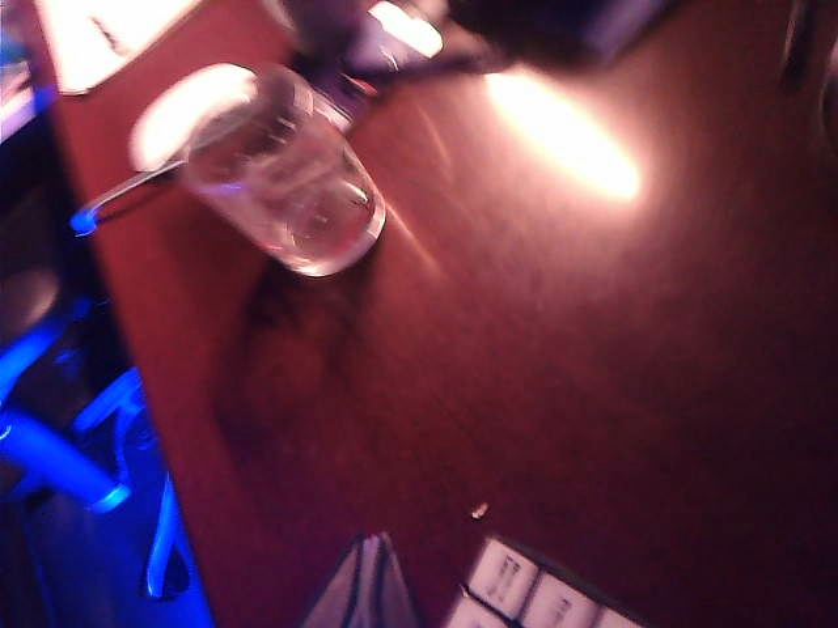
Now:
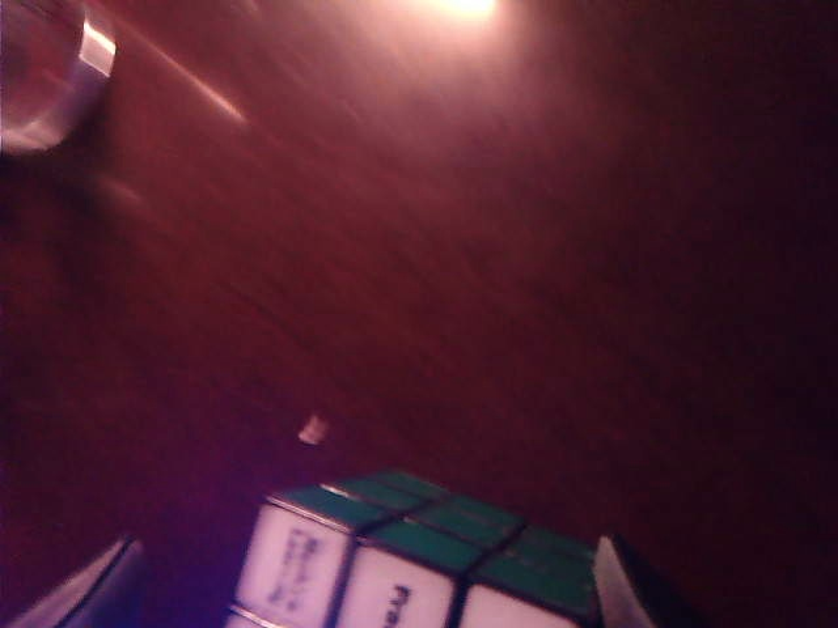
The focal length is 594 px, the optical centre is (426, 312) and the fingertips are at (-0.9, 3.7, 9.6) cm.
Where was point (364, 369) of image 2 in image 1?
[520, 475]
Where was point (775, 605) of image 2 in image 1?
out of view
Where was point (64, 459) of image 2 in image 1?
[305, 491]
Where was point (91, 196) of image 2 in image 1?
[350, 316]
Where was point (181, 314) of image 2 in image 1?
[401, 411]
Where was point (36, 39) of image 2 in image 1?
[346, 215]
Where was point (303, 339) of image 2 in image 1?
[482, 446]
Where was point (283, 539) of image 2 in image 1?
[501, 561]
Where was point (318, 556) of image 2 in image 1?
[519, 574]
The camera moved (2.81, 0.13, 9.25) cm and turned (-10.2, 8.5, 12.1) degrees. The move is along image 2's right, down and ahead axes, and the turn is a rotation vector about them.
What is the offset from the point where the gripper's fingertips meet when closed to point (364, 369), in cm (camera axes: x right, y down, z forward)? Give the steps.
Same point in image 1: (520, 475)
Lens distortion: small
Without the rotation = (520, 475) rotated by (10.2, -8.5, -12.1) degrees = (450, 351)
Disparity in x = 450 - 364 = 86 px
Pixels from centre = 450 - 426 = 24 px
Depth = (focal length * move right - pixels from centre * move ahead) / disparity = (594 * 2.81 - 24 * 9.25) / 86 = (1669.14 - 222) / 86 = 1447.14 / 86 = 16.8 cm
Right of the camera = (x - centre x) * depth / focal length = (364 - 426) * 16.8 / 594 = -1.8 cm
Down from the camera = (y - centre y) * depth / focal length = (369 - 312) * 16.8 / 594 = 1.6 cm
Offset = (right, down, depth) - fingertips = (-1.8, 1.6, 16.8) - (-0.9, 3.7, 9.6) = (-0.9, -2.1, 7.2) cm
Between the fingers? no
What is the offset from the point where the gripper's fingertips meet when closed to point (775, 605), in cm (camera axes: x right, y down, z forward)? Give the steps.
Same point in image 1: out of view, so can't triangulate
Depth by eye ≈ 12.4 cm
Right of the camera = (x - centre x) * depth / focal length = (775 - 426) * 12.4 / 594 = 7.3 cm
Down from the camera = (y - centre y) * depth / focal length = (605 - 312) * 12.4 / 594 = 6.1 cm
Offset = (right, down, depth) - fingertips = (7.3, 6.1, 12.4) - (-0.9, 3.7, 9.6) = (8.2, 2.4, 2.8) cm
Between the fingers? no
